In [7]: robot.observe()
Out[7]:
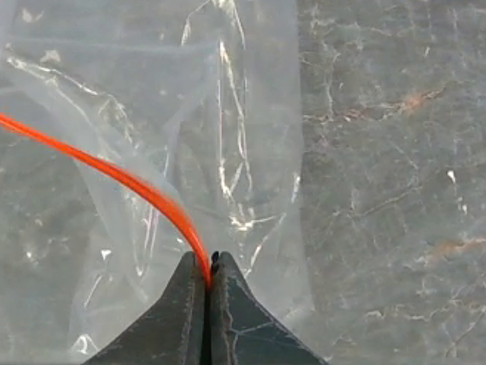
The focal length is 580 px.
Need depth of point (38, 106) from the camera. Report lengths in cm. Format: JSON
{"value_cm": 30.9}
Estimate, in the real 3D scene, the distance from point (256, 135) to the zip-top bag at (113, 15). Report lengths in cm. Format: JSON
{"value_cm": 10.8}
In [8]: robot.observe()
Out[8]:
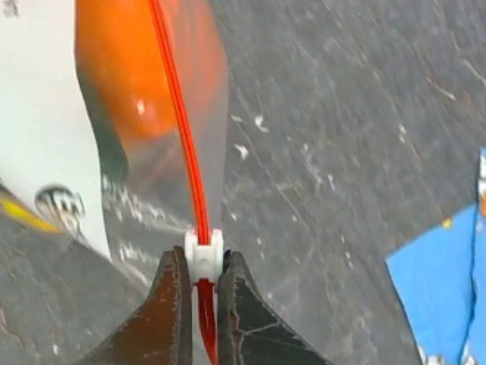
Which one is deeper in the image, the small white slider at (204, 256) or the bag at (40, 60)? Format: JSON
{"value": "bag"}
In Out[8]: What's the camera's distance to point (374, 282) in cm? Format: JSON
{"value_cm": 45.3}
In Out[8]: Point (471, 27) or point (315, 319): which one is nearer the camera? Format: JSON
{"value": "point (315, 319)"}
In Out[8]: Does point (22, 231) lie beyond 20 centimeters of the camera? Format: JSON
{"value": true}
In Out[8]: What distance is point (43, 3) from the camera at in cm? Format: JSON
{"value_cm": 16.5}
